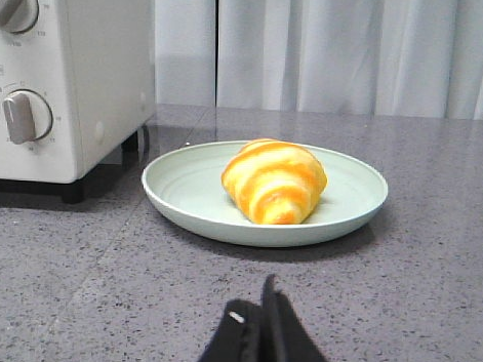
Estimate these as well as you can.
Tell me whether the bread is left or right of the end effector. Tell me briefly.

Right.

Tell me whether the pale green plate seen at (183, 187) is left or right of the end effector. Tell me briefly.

Left.

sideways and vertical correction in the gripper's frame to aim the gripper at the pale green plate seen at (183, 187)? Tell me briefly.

Shift 2.3 inches to the left and 2.7 inches down.

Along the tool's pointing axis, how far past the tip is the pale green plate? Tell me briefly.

12.0 inches or so.

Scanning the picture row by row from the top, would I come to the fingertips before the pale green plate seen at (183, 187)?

No.

